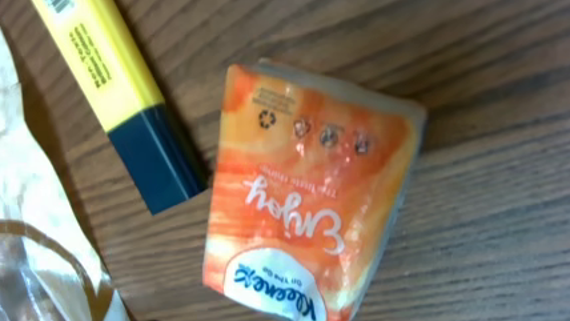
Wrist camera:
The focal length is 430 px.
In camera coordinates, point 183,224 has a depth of 17.0 centimeters.
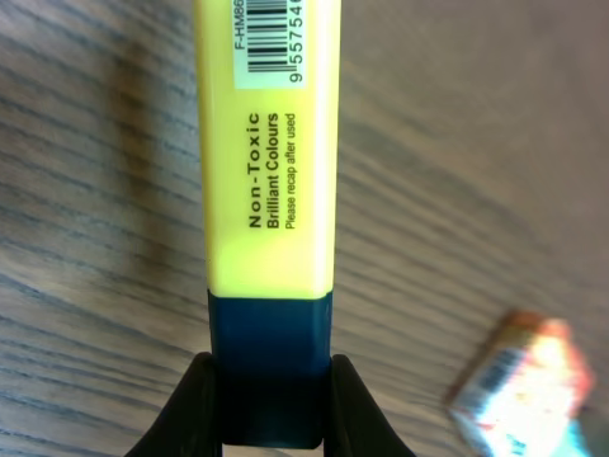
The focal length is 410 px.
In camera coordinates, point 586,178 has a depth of 27.4 centimeters.
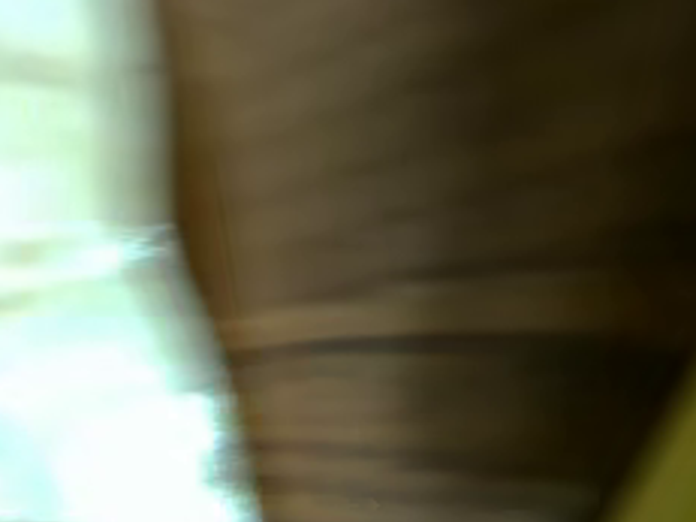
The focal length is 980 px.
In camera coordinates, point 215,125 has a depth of 10.4 centimeters.
